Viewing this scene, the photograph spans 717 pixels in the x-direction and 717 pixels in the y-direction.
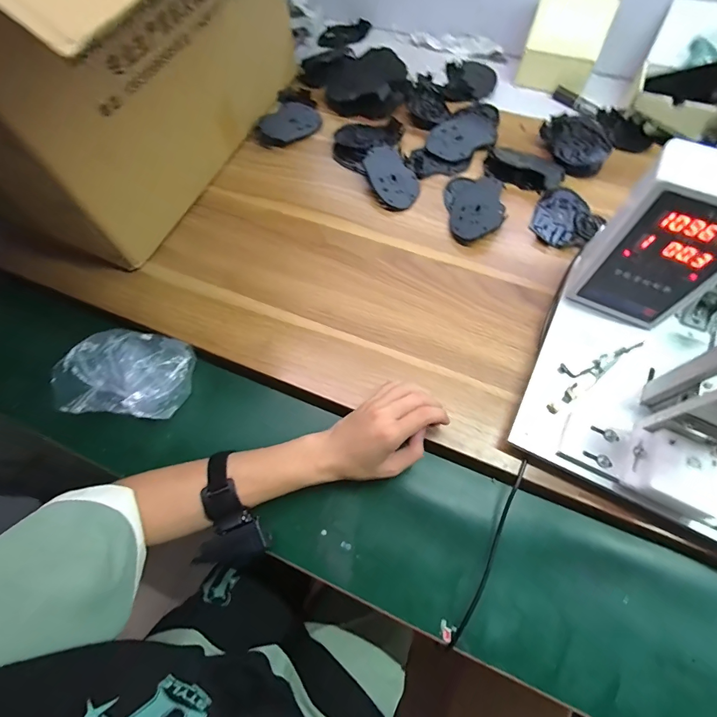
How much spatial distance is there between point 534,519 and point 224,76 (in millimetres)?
728

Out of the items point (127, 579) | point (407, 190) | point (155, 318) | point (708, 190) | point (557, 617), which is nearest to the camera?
point (708, 190)

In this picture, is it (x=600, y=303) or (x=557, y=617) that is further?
(x=600, y=303)

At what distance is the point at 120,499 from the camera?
0.37 metres

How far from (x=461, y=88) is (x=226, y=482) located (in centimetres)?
80.1

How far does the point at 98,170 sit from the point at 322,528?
532 millimetres

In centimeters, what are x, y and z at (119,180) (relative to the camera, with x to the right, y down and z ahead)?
(-33.3, -24.8, 53.2)

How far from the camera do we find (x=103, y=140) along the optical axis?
46.6cm

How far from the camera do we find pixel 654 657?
0.38 meters

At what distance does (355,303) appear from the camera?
0.52 m

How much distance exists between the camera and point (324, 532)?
43.3cm

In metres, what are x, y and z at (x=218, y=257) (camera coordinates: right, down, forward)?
(-0.204, -0.148, 0.557)

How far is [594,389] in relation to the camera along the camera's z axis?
0.43 m

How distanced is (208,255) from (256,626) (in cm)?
53.3

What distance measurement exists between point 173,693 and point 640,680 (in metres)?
0.43

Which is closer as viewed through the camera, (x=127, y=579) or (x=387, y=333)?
(x=127, y=579)

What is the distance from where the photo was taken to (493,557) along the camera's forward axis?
40.4 cm

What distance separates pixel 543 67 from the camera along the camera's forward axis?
68.7 centimetres

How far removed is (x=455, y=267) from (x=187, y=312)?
37.6cm

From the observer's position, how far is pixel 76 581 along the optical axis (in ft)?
0.97

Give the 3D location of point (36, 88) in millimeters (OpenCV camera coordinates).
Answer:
(-309, -259, 365)

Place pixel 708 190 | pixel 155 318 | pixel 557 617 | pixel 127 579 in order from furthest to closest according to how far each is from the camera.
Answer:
pixel 155 318 > pixel 557 617 > pixel 127 579 > pixel 708 190

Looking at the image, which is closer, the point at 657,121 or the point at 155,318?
the point at 155,318
